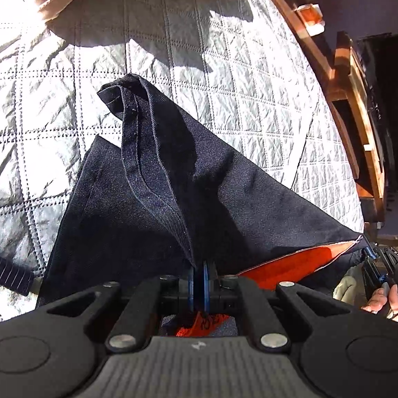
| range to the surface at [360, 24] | 0.82 m. |
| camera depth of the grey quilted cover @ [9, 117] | 0.14 m. |
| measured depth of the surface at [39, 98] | 0.15 m. |
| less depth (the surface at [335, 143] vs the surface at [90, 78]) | The surface at [90, 78]. |
